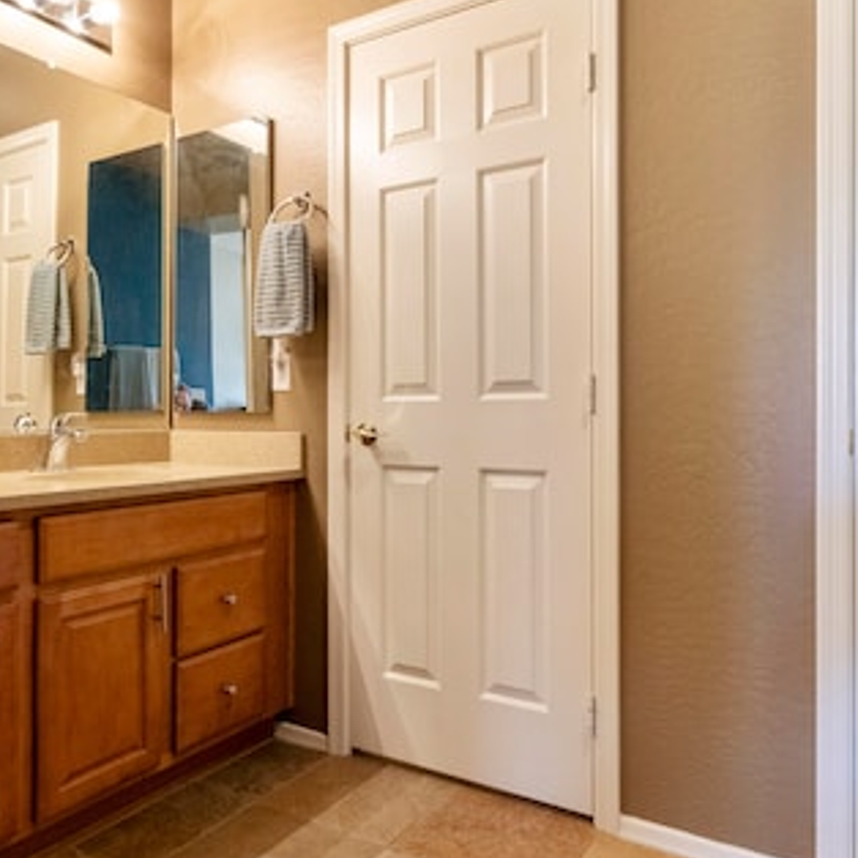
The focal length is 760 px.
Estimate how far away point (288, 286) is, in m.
2.127
